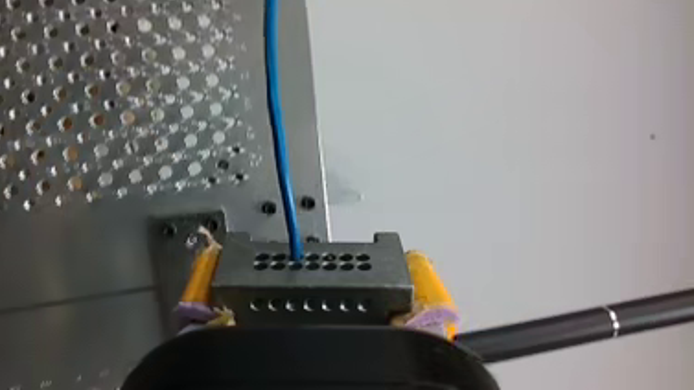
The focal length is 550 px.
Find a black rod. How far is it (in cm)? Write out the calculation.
Location: (527, 339)
Edge pixels: (574, 313), (579, 342)
Size in the image = sqrt((579 - 574)^2 + (342 - 313)^2) = 29 px
Physical size: about 2.5 cm
Depth = focal length * physical size / size in the image = 550 * 2.5 / 29 = 47.4 cm
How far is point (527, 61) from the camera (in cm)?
43.4
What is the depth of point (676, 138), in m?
0.466
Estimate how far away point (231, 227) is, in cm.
40.1
